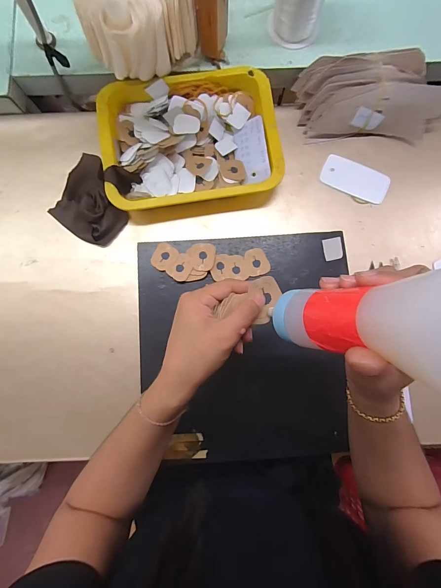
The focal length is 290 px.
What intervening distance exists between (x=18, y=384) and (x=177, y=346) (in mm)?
313

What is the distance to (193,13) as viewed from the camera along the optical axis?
38.4cm

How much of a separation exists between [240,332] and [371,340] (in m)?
0.114

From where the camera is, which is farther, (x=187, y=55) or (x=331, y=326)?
(x=187, y=55)

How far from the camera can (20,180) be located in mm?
449

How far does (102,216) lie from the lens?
1.440 feet

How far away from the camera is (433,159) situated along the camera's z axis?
46.0 centimetres

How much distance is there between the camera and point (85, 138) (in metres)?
0.455

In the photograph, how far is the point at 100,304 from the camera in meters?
0.441

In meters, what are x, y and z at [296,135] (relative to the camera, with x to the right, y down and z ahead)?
(0.122, -0.253, 0.471)

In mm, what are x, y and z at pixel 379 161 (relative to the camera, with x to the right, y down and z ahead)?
(251, -209, 464)

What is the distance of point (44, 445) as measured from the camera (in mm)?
400

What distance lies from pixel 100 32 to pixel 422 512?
65.2cm

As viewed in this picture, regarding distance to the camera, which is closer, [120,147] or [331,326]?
[331,326]

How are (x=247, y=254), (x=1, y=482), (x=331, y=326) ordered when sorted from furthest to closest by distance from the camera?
1. (x=1, y=482)
2. (x=247, y=254)
3. (x=331, y=326)

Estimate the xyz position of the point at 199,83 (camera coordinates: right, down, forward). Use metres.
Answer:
(-0.032, -0.314, 0.440)

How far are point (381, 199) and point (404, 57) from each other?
0.196 metres

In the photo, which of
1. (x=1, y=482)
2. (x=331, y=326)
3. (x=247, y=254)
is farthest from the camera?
(x=1, y=482)

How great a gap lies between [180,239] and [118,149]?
16.3cm

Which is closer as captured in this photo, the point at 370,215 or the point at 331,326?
the point at 331,326

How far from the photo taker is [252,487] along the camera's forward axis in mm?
375

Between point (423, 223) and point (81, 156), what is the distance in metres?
0.529

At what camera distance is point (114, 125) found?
0.436 metres
